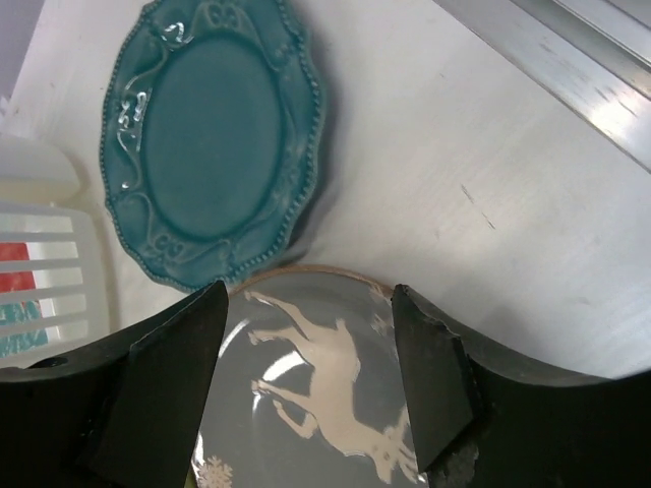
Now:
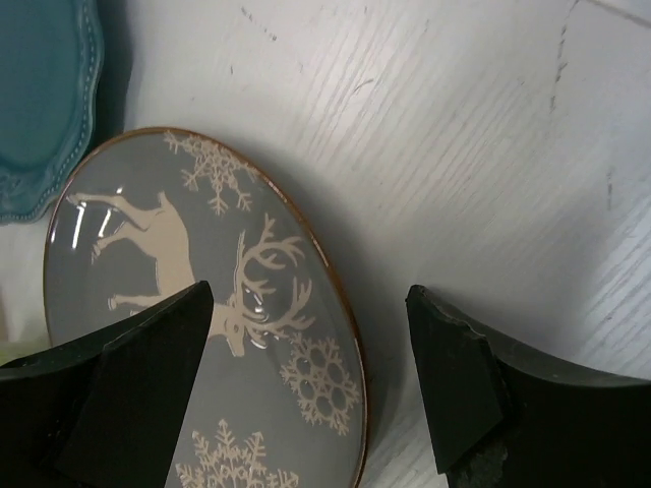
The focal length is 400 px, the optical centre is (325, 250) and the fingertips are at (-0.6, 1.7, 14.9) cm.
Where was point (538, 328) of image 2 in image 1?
out of view
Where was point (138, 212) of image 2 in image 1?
[308, 324]
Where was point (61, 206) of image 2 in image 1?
[232, 295]
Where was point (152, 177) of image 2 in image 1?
[338, 307]
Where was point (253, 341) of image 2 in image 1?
[404, 475]
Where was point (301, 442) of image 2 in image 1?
out of view
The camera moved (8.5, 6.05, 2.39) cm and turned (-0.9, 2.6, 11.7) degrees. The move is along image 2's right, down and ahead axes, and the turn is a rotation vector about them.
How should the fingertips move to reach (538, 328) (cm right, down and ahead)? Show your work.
In image 1: out of view, so can't triangulate
Depth ≈ 13.2 cm
Right of the camera = (x − centre x) × depth ÷ focal length = (538 − 325) × 13.2 ÷ 400 = 7.0 cm
Down from the camera = (y − centre y) × depth ÷ focal length = (328 − 250) × 13.2 ÷ 400 = 2.6 cm
Offset = (right, down, depth) − fingertips = (7.0, 2.6, 13.2) − (-0.6, 1.7, 14.9) = (7.6, 0.9, -1.7) cm
Between the fingers? no
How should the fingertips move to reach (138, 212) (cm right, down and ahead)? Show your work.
In image 1: (308, 324)
Lens distortion: small
With the camera's turn undone = (308, 324) rotated by (0.9, -2.6, -11.7) degrees = (305, 321)
Parallax in x = 305 − 138 = 167 px
Pixels from centre = 305 − 325 = -20 px
Depth = (focal length × move right − pixels from centre × move ahead) ÷ parallax = (400 × 8.5 − (-20) × 2.39) ÷ 167 = (3400 − (-47.8)) ÷ 167 = 3447.8 ÷ 167 = 20.6 cm
Right of the camera = (x − centre x) × depth ÷ focal length = (138 − 325) × 20.6 ÷ 400 = -9.6 cm
Down from the camera = (y − centre y) × depth ÷ focal length = (212 − 250) × 20.6 ÷ 400 = -2.0 cm
Offset = (right, down, depth) − fingertips = (-9.6, -2.0, 20.6) − (-0.6, 1.7, 14.9) = (-9.0, -3.7, 5.7) cm
Between the fingers? no
